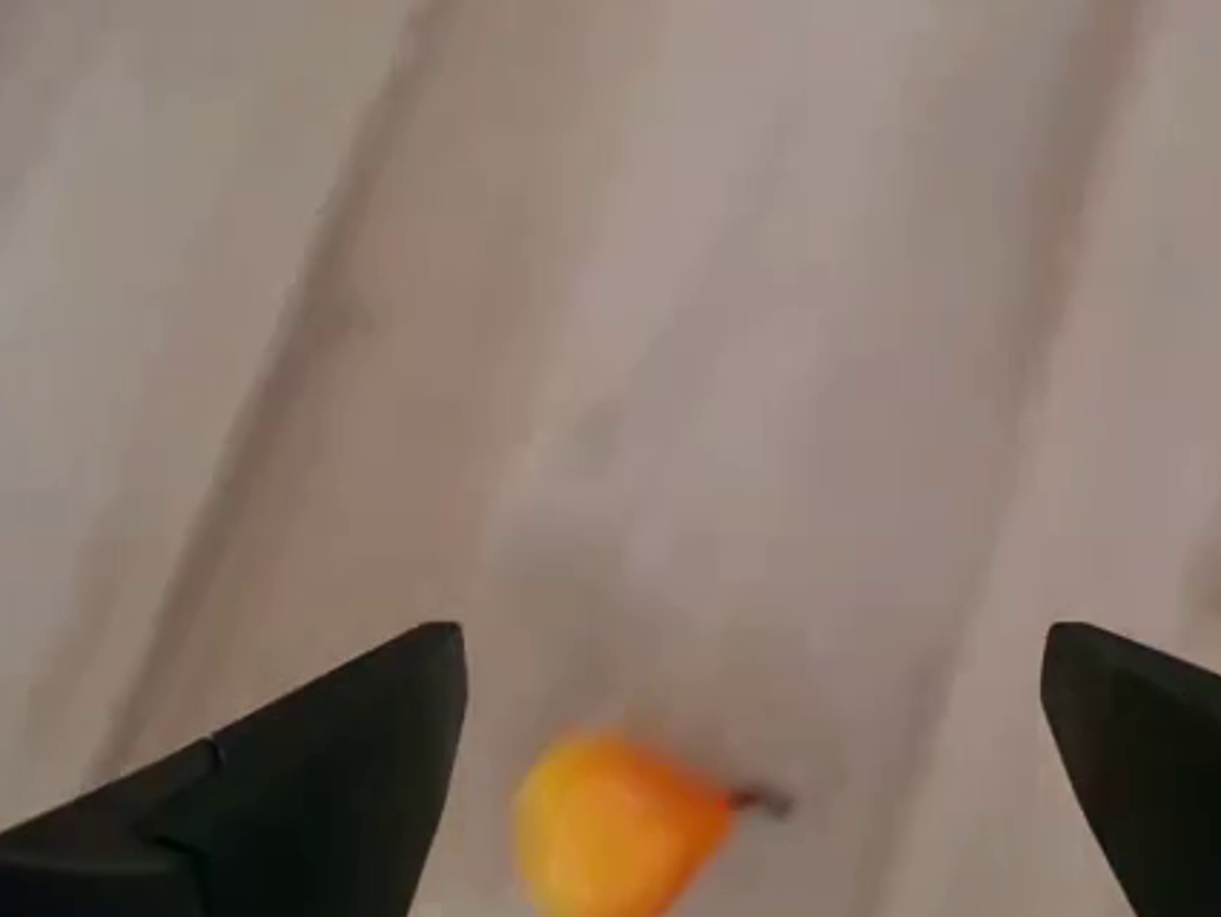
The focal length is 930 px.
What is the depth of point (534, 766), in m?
0.162
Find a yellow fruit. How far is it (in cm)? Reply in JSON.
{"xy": [623, 818], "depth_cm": 14.1}
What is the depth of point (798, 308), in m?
0.179
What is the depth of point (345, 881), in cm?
7.7
